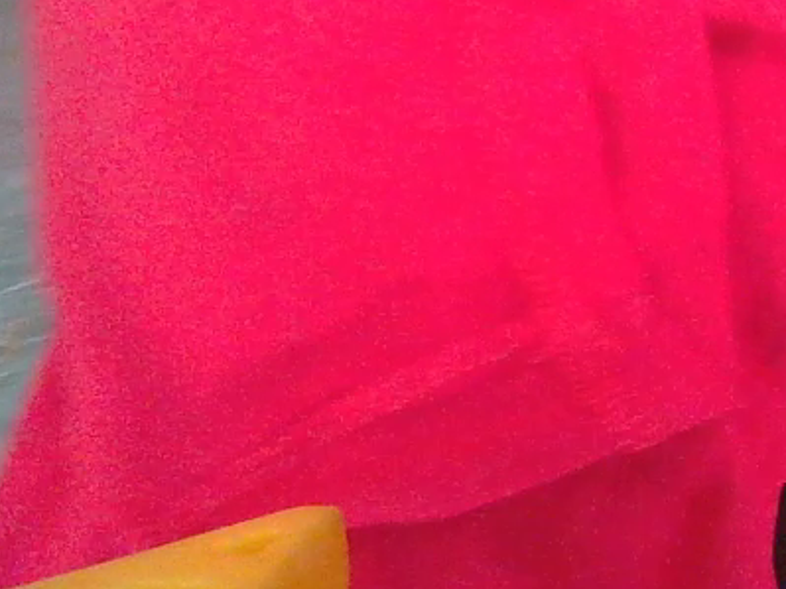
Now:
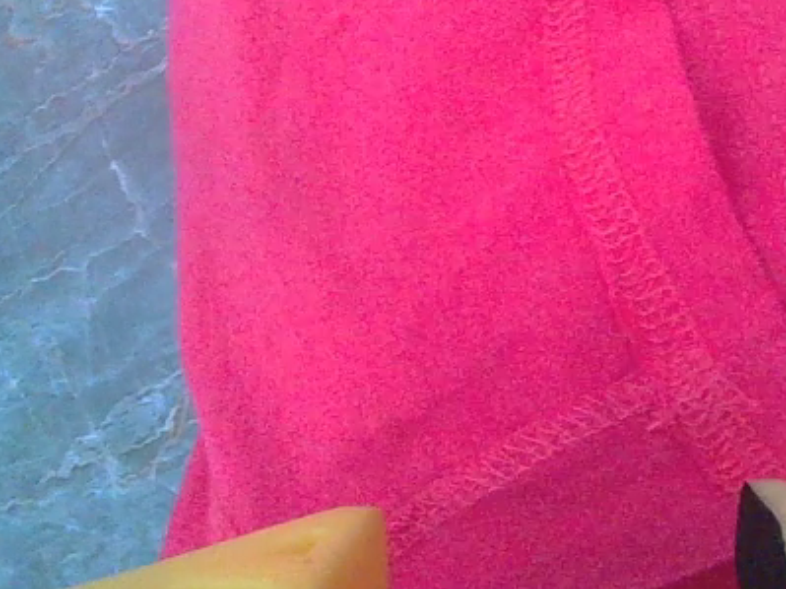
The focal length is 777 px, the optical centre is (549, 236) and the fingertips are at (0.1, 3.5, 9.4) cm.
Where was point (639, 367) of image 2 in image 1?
[523, 312]
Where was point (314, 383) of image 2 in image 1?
[209, 309]
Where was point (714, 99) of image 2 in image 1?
[600, 100]
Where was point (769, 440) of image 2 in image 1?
[626, 375]
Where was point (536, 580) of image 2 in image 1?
[418, 482]
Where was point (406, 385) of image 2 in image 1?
[307, 313]
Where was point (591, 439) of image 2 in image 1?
[478, 370]
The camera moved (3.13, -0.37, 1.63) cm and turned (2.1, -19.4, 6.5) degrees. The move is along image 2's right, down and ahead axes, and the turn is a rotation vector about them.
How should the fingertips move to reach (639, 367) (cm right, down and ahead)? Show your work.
Same point in image 1: (523, 312)
Lens distortion: small
Corrected for the turn = (523, 312) rotated by (-2.1, 19.4, -6.5) degrees = (805, 333)
Shift in x = 805 - 639 = 166 px
Pixels from centre = 805 - 549 = 256 px
Depth = (focal length × move right - pixels from centre × move ahead) / shift = (777 × 3.13 - 256 × 1.63) / 166 = (2432.01 - 417.28) / 166 = 2014.73 / 166 = 12.1 cm
Right of the camera = (x - centre x) × depth / focal length = (639 - 549) × 12.1 / 777 = 1.4 cm
Down from the camera = (y - centre y) × depth / focal length = (367 - 236) × 12.1 / 777 = 2.0 cm
Offset = (right, down, depth) - fingertips = (1.4, 2.0, 12.1) - (0.1, 3.5, 9.4) = (1.3, -1.5, 2.7) cm
Between the fingers? no
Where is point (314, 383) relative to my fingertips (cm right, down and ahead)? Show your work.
Same point in image 1: (209, 309)
Lens distortion: small
Corrected for the turn = (209, 309) rotated by (-2.1, 19.4, -6.5) degrees = (501, 352)
Shift in x = 501 - 314 = 187 px
Pixels from centre = 501 - 549 = -48 px
Depth = (focal length × move right - pixels from centre × move ahead) / shift = (777 × 3.13 - (-48) × 1.63) / 187 = (2432.01 - (-78.24)) / 187 = 2510.25 / 187 = 13.4 cm
Right of the camera = (x - centre x) × depth / focal length = (314 - 549) × 13.4 / 777 = -4.1 cm
Down from the camera = (y - centre y) × depth / focal length = (383 - 236) × 13.4 / 777 = 2.5 cm
Offset = (right, down, depth) - fingertips = (-4.1, 2.5, 13.4) - (0.1, 3.5, 9.4) = (-4.2, -1.0, 4.0) cm
Between the fingers? no
